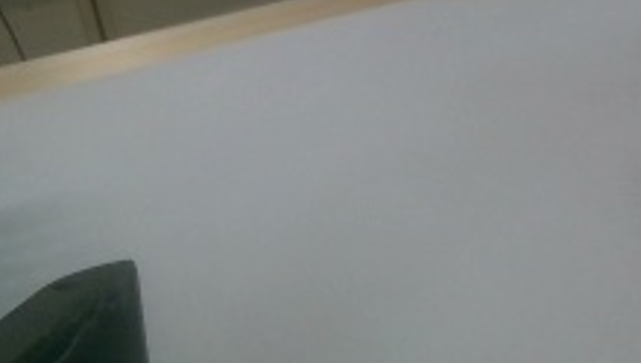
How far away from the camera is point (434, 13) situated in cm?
47.1

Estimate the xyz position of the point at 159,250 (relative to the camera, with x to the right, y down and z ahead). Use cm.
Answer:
(-6.8, 3.0, 27.4)

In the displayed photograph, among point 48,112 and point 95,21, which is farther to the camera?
point 95,21

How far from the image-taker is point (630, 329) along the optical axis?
0.736 ft

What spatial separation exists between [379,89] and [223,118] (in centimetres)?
9.2

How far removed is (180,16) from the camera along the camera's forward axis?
157.9cm

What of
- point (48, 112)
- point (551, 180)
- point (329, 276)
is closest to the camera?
point (329, 276)

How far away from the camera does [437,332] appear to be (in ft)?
0.750

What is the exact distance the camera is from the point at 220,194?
30.4cm

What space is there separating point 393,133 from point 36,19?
1.265 meters

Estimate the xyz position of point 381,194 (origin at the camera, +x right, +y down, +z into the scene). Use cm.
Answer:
(2.9, 0.7, 29.9)

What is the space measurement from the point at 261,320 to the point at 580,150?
191 mm

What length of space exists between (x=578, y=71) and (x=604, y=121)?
0.059 meters

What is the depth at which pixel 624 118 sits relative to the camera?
345 mm

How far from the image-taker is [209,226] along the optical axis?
284 mm

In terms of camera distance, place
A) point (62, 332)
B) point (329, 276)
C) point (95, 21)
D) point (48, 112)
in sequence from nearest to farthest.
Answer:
point (62, 332)
point (329, 276)
point (48, 112)
point (95, 21)

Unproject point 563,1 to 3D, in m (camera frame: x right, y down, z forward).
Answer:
(0.185, -0.136, 0.485)

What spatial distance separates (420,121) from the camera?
1.152 ft

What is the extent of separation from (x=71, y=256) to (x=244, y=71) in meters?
0.175

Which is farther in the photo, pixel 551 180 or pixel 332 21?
pixel 332 21

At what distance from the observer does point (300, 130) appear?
348mm

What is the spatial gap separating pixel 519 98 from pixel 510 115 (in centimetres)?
2.2
